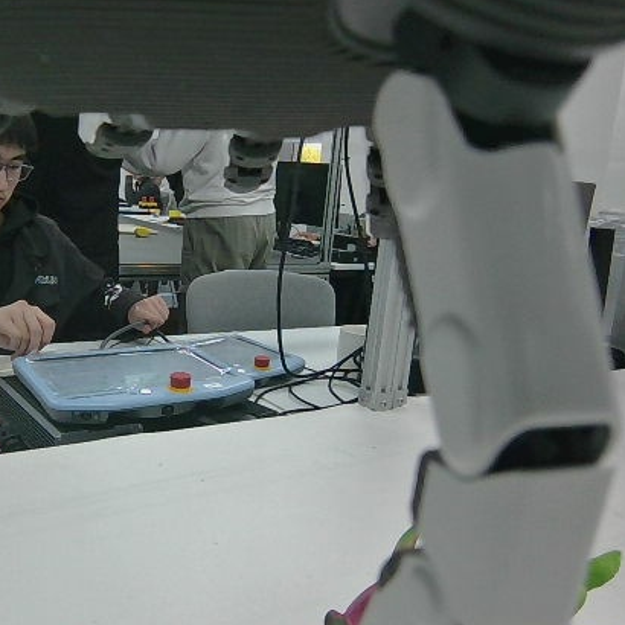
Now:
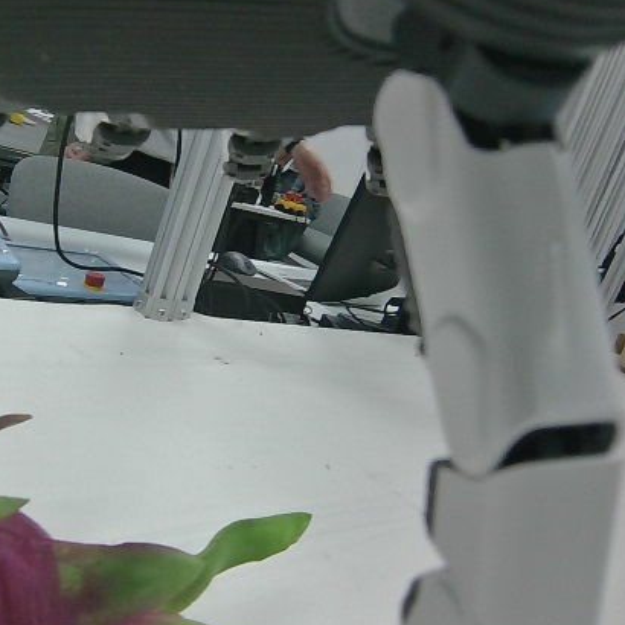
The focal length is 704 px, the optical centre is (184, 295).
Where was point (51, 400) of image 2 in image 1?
[350, 496]
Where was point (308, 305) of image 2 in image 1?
hidden
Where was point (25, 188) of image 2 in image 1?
[198, 305]
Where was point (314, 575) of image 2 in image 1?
[610, 599]
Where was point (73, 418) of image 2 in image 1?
[375, 507]
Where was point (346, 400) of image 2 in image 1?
hidden
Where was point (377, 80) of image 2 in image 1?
on the gripper
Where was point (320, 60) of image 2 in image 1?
on the gripper
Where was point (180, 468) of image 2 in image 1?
hidden
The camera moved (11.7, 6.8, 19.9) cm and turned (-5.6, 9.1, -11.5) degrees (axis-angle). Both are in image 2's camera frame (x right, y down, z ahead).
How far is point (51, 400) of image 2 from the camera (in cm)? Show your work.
Same point in image 1: (350, 496)
Lens distortion: small
Without the rotation = (350, 496) rotated by (5.6, -9.1, 11.5) degrees = (199, 437)
Parallax in x = 199 - 51 = 148 px
Pixels from centre = 199 - 184 = 15 px
Depth = (focal length * move right - pixels from centre * move ahead) / parallax = (704 * 11.7 - 15 * 19.9) / 148 = (8236.8 - 298.5) / 148 = 7938.3 / 148 = 53.6 cm
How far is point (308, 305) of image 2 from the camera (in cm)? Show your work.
Same point in image 1: hidden, so can't triangulate
Depth by eye ~ 124.4 cm
